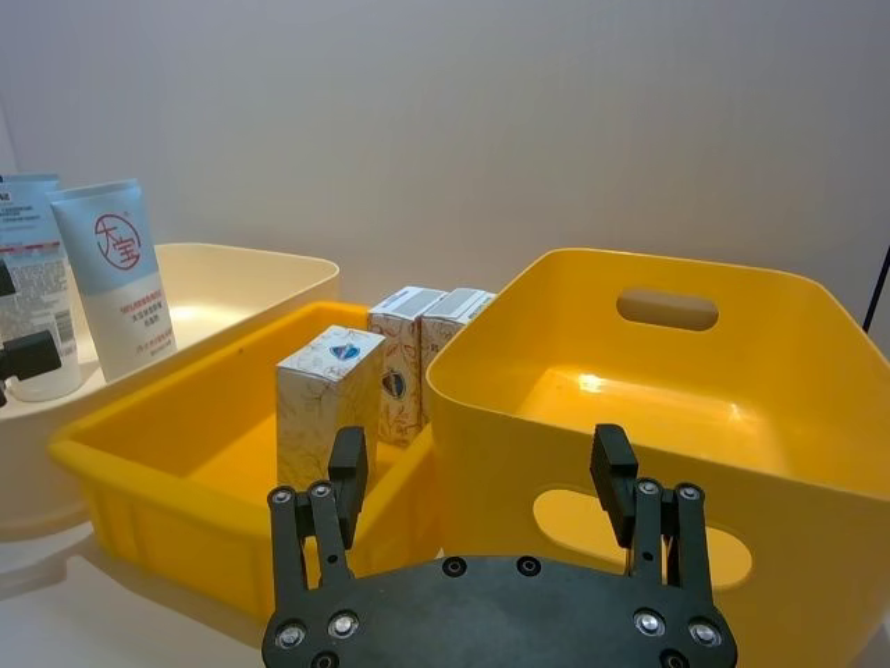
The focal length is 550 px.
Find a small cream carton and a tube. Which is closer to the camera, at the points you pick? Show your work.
Small cream carton: at (328, 390), depth: about 27.1 cm
Tube: at (103, 221), depth: about 35.6 cm
Compare the depths: 27.1 < 35.6
Closer: small cream carton
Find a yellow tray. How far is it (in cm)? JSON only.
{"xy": [174, 462], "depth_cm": 33.8}
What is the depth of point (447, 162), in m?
0.500
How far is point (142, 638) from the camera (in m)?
0.251
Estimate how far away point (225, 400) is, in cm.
37.3
